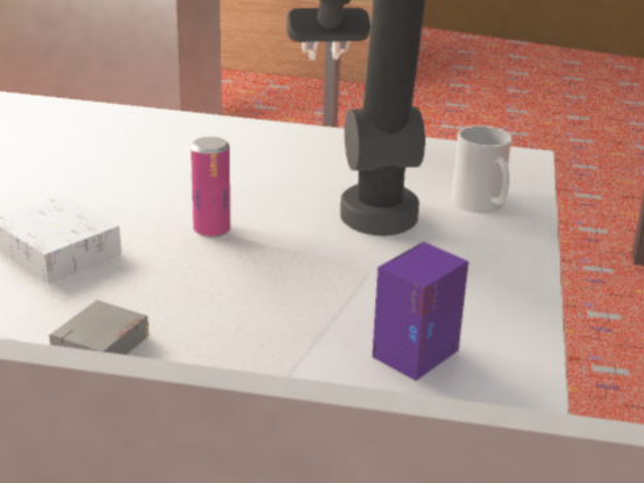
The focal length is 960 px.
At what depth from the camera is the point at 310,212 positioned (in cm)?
142.1

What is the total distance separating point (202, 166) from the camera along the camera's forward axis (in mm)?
1287

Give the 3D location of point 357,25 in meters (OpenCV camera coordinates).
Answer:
(0.060, -0.368, 1.618)

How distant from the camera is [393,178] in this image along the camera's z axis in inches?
52.99

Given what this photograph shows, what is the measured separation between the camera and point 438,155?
5.326 feet

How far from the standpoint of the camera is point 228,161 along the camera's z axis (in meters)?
1.30

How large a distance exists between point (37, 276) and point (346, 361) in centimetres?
42.2

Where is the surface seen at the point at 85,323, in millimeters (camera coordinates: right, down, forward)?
(-265, 92, 1098)

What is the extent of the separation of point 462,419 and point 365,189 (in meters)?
0.82

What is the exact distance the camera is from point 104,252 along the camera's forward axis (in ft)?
4.18

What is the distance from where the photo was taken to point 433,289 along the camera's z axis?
102.2 centimetres

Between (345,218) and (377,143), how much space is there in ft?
0.44

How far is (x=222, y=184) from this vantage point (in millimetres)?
1306

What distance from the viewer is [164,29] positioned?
7.449ft

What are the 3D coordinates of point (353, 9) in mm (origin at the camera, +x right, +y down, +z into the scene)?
(54, -398, 1631)

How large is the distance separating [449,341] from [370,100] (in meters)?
0.37
